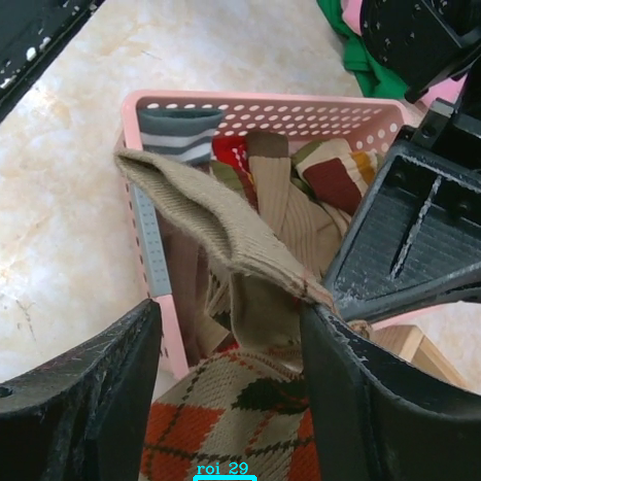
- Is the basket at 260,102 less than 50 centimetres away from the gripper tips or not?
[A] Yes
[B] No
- [A]
